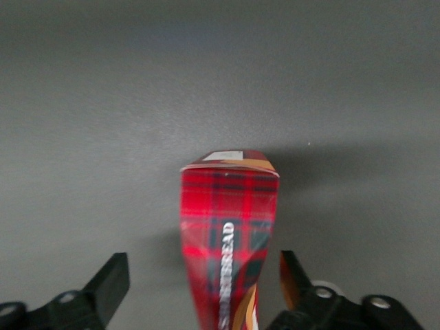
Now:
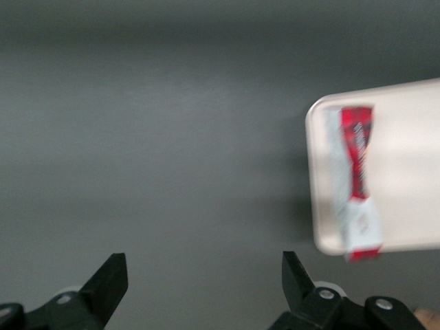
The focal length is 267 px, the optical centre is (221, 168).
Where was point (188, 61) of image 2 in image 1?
[300, 56]
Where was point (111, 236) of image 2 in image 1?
out of view
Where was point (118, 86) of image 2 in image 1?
[150, 125]
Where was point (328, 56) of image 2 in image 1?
out of view
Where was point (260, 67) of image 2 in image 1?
out of view
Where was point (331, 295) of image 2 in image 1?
on the gripper
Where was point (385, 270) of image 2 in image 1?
out of view
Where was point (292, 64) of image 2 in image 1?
out of view
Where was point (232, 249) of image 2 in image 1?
out of view
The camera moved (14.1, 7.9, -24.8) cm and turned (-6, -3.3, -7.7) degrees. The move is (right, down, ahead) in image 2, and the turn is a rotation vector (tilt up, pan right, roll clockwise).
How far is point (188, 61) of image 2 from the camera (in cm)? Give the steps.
Match in image 1: (300, 56)
Lens distortion: small
Corrected for the turn = (300, 56) rotated by (6, 3.3, 7.7) degrees = (339, 33)
Shift in x = 339 − 188 = 151 px
Pixels from centre = 339 − 221 = 118 px
Depth = (focal length × move right − pixels from centre × move ahead) / shift = (267 × 14.1 − 118 × (-24.8)) / 151 = (3764.7 − (-2926.4)) / 151 = 6691.1 / 151 = 44.3 cm
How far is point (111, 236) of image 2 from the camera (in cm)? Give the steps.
Match in image 1: out of view, so can't triangulate
Estimated depth ≈ 50.1 cm
